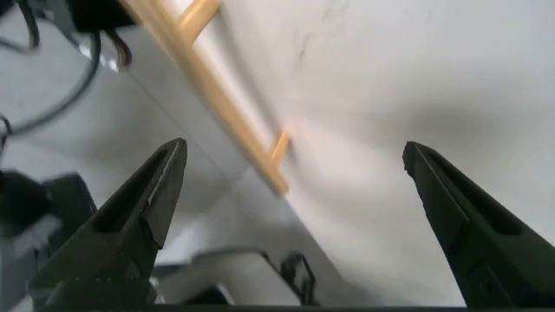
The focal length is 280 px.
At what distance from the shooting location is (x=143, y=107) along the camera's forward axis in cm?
66.3

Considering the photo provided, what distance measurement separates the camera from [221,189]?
89.5 cm

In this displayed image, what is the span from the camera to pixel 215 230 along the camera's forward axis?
2.903ft

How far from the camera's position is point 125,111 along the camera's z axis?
2.121 feet

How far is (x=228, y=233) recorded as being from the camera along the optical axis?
855 millimetres

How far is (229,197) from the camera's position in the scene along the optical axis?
902mm
